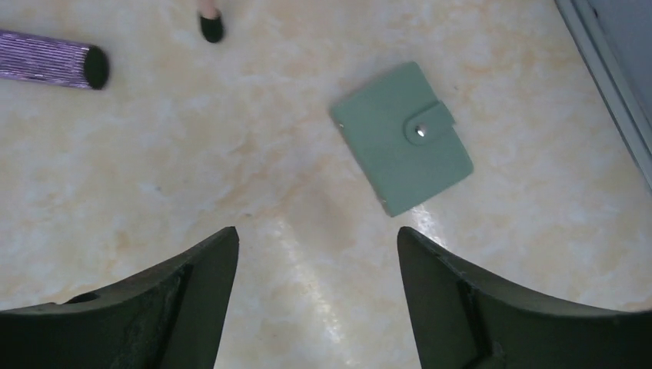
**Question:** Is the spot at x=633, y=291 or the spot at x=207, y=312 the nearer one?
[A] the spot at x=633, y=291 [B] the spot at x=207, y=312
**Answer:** B

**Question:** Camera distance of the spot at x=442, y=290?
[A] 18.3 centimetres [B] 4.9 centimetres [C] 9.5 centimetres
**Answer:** C

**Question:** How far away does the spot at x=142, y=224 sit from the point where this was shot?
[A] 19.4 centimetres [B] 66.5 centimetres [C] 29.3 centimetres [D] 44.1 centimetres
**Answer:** C

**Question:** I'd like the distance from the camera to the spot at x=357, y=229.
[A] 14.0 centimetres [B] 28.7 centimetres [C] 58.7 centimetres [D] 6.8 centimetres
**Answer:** B

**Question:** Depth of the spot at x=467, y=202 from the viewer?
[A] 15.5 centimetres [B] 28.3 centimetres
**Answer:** B

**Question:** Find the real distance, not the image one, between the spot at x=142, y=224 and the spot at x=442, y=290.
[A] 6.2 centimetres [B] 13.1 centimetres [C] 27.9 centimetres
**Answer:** C

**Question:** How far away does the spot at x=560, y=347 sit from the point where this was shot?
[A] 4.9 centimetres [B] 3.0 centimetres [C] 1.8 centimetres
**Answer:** A

